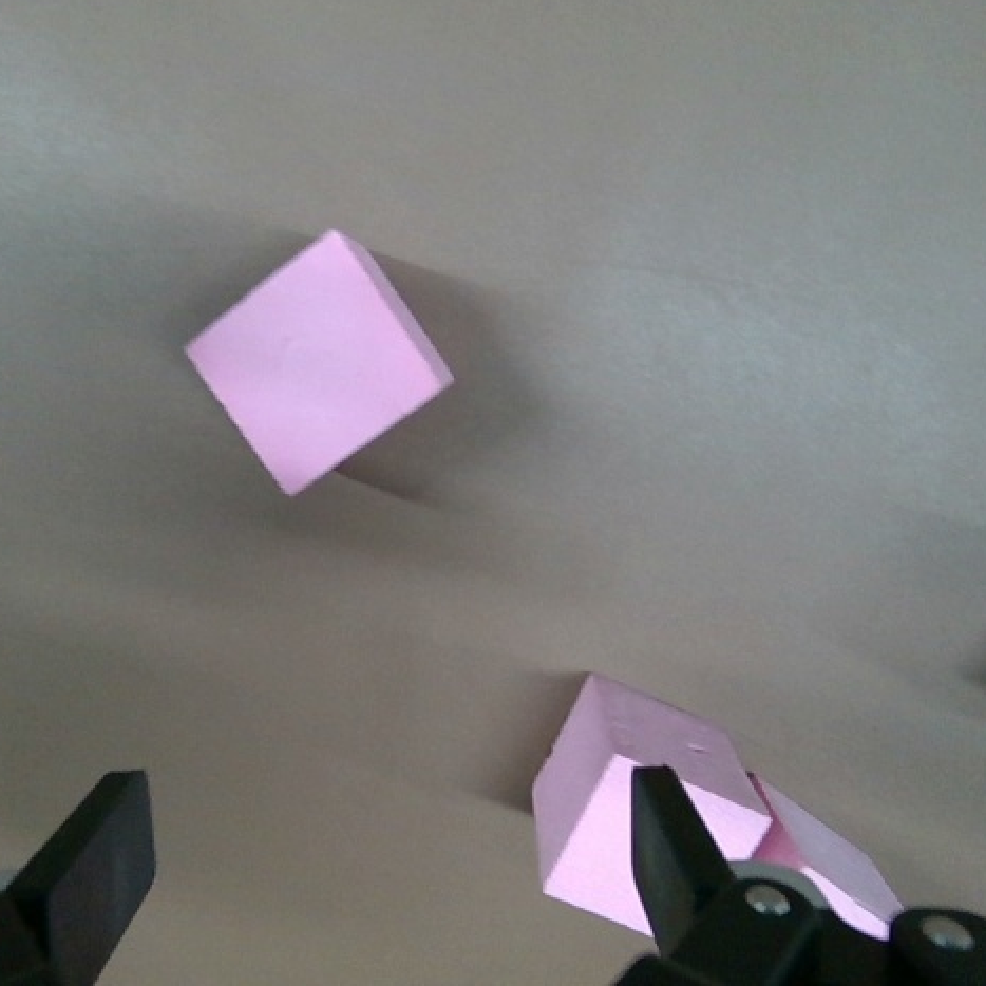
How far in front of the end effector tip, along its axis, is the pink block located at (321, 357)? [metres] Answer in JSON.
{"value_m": 0.107}
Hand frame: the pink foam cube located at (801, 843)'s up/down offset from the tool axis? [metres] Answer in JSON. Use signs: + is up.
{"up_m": -0.088}
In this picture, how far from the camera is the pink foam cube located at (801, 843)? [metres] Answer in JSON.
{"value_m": 0.298}
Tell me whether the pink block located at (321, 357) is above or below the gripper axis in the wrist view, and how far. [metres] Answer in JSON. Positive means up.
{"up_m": 0.088}
